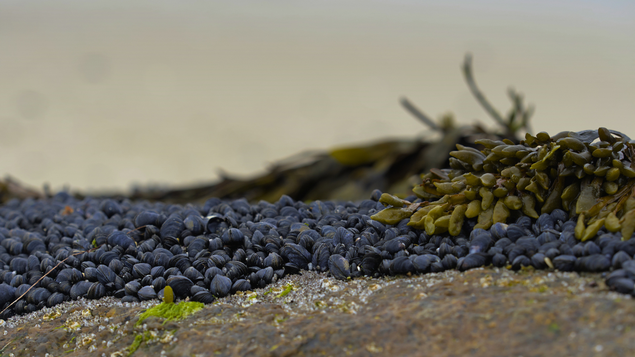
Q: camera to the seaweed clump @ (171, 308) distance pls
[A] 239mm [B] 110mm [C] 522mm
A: C
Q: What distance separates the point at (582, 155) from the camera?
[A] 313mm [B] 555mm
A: B
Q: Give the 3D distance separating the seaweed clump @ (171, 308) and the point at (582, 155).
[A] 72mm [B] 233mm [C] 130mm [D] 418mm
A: D
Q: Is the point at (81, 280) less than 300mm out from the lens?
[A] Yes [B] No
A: B
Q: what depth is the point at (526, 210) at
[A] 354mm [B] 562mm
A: B
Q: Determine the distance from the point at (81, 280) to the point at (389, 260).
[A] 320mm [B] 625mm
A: A
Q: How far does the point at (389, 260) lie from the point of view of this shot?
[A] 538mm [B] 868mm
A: A
